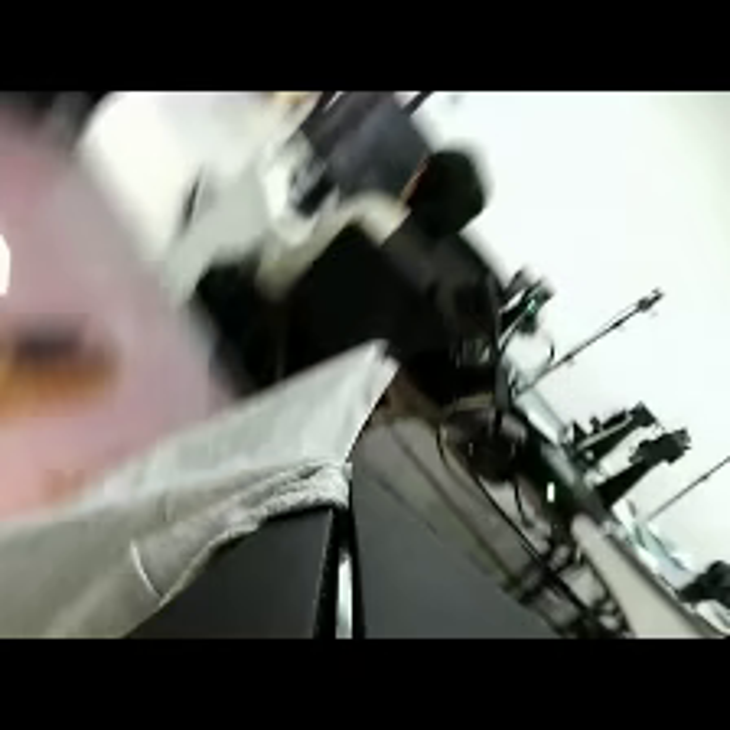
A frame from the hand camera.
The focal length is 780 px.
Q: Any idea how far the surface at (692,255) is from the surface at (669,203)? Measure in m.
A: 0.30 m
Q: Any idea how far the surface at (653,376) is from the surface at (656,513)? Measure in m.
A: 0.76 m
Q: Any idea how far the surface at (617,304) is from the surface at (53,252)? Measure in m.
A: 3.63 m
